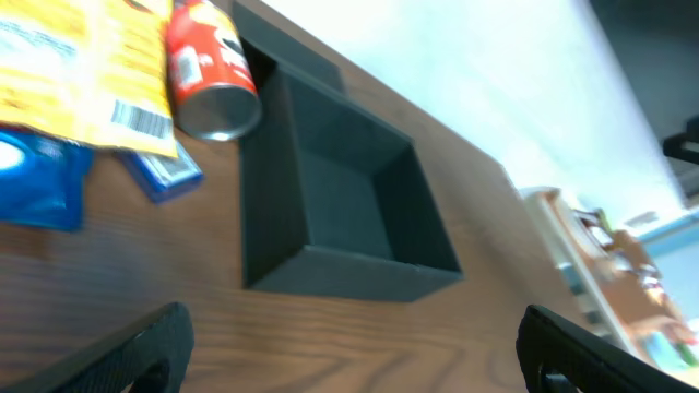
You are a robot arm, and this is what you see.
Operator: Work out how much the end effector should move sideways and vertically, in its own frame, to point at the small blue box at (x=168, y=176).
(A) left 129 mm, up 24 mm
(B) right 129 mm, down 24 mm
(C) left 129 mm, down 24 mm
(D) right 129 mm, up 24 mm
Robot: (C) left 129 mm, down 24 mm
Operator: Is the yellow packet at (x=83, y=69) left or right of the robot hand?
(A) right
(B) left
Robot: (B) left
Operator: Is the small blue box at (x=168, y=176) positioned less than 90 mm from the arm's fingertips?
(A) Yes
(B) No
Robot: (B) No
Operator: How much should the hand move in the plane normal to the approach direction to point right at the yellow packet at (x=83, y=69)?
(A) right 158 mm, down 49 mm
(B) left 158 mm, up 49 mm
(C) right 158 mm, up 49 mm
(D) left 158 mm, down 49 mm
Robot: (B) left 158 mm, up 49 mm
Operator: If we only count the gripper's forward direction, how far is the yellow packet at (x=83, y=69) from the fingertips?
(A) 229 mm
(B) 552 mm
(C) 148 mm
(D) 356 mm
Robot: (C) 148 mm
